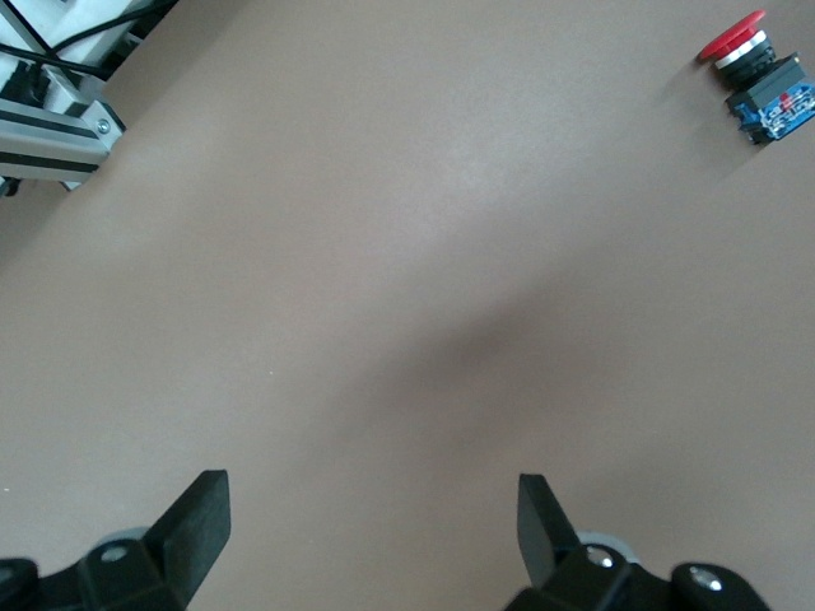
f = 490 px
> Left/right offset of the red-capped button located at column 745, row 28 with respect to the end effector, in cm?
Right: 22.2 cm
> In the wrist image, what vertical offset does the red-capped button located at column 745, row 28 have from the end effector's pointing axis, in cm?
Up: 21.7 cm
